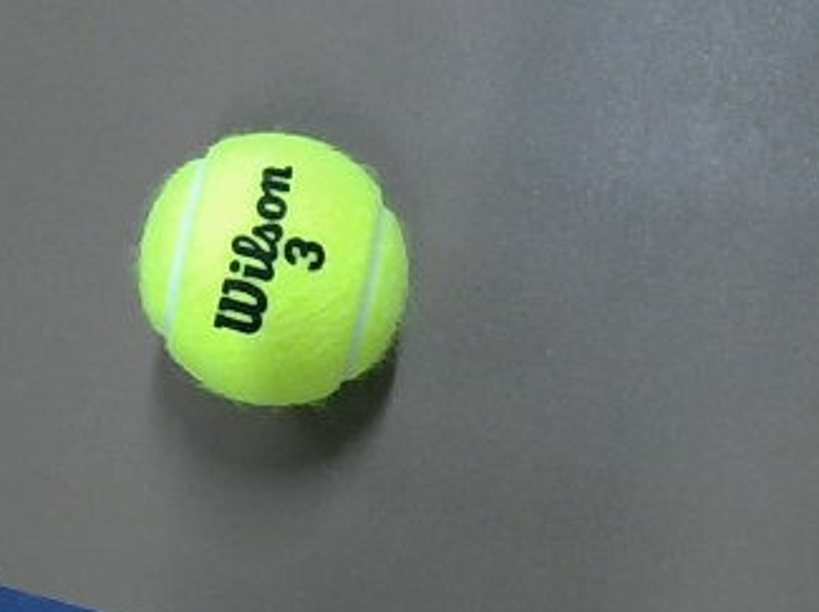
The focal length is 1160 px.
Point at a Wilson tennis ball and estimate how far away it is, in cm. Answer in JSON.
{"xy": [273, 245], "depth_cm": 27.3}
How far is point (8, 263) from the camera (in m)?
0.35
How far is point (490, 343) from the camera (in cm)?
33.0
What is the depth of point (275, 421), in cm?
33.6
